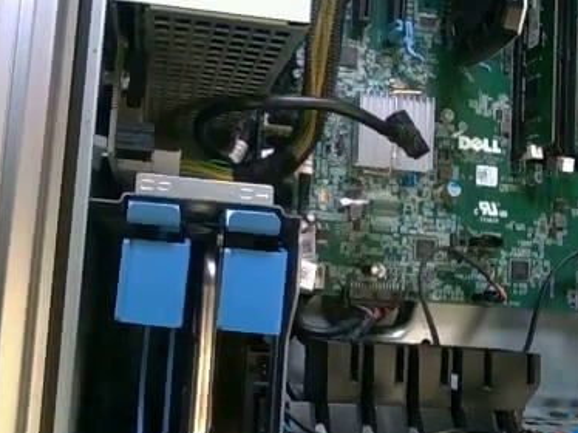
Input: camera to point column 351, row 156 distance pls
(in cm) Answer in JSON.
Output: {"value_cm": 35.1}
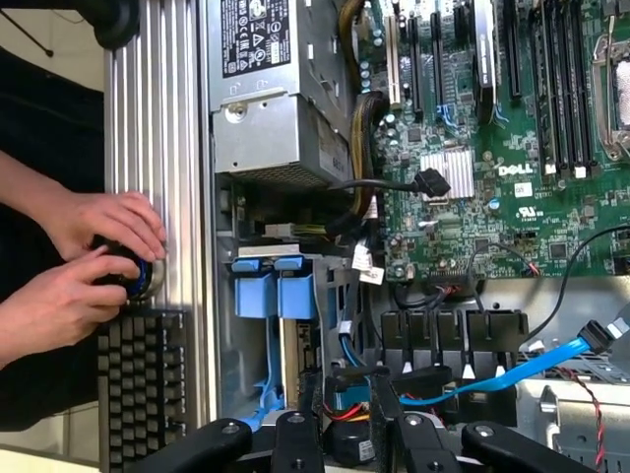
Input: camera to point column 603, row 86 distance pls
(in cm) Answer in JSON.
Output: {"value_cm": 31.3}
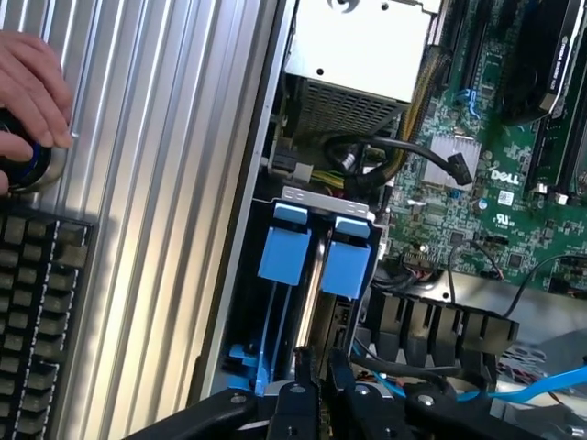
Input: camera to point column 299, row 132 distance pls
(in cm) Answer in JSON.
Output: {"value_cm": 27.7}
